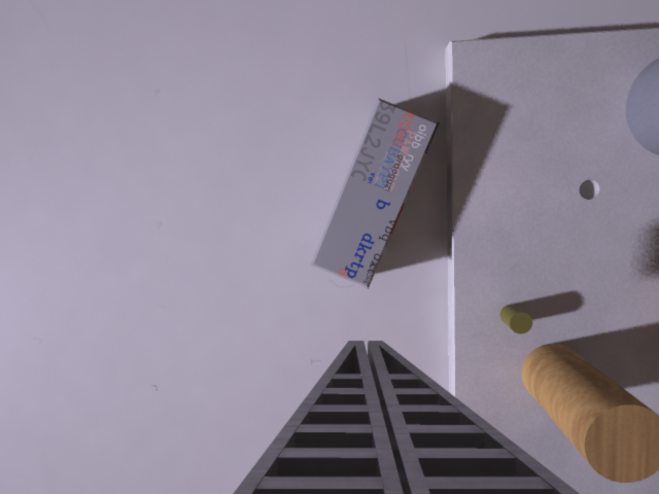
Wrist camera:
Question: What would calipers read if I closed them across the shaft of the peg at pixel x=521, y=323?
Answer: 0.7 cm.

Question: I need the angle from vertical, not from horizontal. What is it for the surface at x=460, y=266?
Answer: 90 deg.

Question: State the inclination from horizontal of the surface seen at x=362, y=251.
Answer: 0 deg.

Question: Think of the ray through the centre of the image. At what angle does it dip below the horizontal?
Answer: 82 deg.

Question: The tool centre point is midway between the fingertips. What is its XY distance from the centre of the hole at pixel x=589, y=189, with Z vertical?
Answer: 8.2 cm.

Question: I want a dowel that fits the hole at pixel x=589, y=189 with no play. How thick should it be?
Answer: 0.6 cm.

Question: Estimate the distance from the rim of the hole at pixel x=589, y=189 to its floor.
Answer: 0.3 cm.

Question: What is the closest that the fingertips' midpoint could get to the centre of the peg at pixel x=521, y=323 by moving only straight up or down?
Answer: 4.8 cm.

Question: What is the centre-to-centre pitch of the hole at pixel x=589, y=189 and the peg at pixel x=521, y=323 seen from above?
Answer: 4.6 cm.

